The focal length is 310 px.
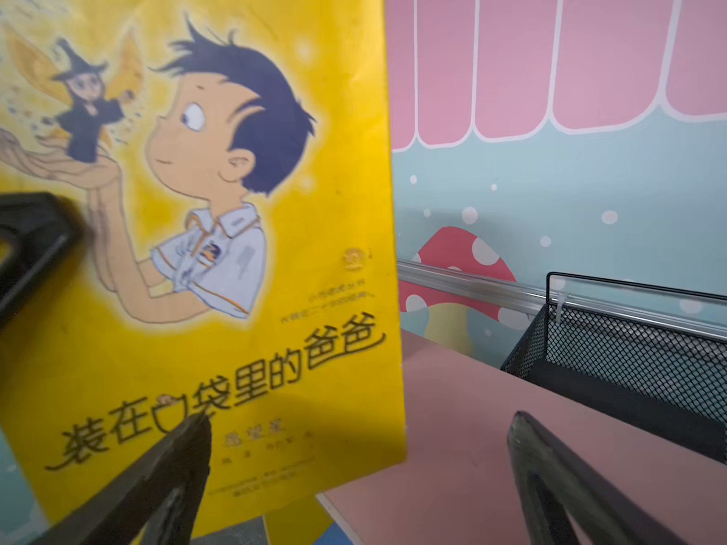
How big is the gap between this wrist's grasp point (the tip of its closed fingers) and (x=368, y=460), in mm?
71

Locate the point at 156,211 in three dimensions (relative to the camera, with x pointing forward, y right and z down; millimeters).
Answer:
(101, -70, -19)

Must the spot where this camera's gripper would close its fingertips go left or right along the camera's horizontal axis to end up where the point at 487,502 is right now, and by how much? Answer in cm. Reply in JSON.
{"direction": "right", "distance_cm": 8.1}

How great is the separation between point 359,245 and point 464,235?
1.447 feet

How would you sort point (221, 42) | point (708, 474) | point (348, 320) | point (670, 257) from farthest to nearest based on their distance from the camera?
point (670, 257) > point (708, 474) > point (348, 320) > point (221, 42)

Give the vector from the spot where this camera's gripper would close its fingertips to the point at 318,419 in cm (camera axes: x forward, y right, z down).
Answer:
(4.4, -1.8, 1.5)

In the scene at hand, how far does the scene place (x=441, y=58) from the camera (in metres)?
0.474

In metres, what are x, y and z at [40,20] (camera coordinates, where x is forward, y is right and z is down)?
(0.081, -0.090, -0.066)

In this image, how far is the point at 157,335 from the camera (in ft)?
0.365

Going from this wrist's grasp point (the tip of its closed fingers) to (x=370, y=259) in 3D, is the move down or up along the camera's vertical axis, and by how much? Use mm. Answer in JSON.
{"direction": "up", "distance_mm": 52}

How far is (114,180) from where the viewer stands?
0.095 meters

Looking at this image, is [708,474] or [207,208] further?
[708,474]

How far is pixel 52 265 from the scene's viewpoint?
0.094 m

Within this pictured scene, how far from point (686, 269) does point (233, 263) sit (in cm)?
46.7

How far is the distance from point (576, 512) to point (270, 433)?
0.111m

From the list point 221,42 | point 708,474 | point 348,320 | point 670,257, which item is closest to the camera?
point 221,42

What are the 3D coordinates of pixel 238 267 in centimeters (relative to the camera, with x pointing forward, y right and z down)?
(11.3, -4.6, -0.2)

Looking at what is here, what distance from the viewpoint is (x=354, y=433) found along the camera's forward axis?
147 mm

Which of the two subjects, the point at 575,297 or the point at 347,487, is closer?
the point at 347,487

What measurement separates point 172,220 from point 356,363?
0.294 feet

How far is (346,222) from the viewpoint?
0.118m

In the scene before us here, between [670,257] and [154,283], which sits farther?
[670,257]

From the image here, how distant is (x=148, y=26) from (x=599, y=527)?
0.162 metres

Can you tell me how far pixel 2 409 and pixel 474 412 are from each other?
0.282 m

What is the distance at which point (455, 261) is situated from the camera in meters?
0.547

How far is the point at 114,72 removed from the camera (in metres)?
0.088

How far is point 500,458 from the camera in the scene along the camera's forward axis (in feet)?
0.744
